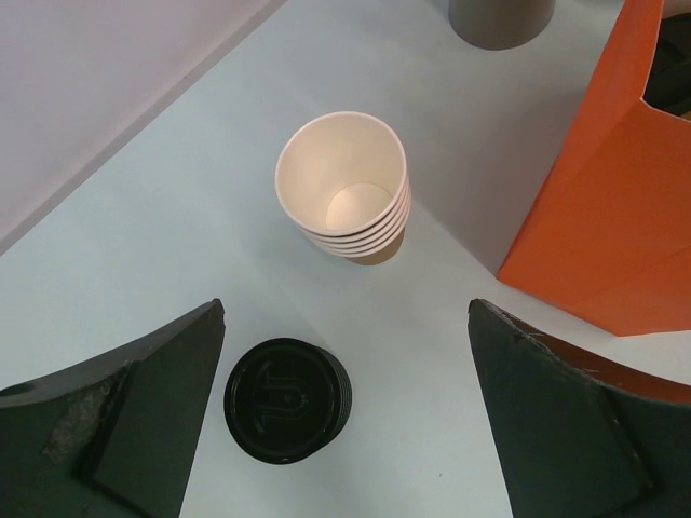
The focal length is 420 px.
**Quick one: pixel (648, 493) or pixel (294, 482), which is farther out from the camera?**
Pixel (294, 482) is deeper.

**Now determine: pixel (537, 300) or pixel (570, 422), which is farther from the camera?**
Pixel (537, 300).

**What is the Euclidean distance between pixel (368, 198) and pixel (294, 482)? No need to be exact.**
Somewhere around 26 centimeters.

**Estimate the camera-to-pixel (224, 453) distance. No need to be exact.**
Roughly 38 centimeters.

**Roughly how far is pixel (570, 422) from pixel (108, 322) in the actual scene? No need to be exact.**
That's roughly 47 centimeters.

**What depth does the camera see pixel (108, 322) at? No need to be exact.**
Looks like 44 centimeters.

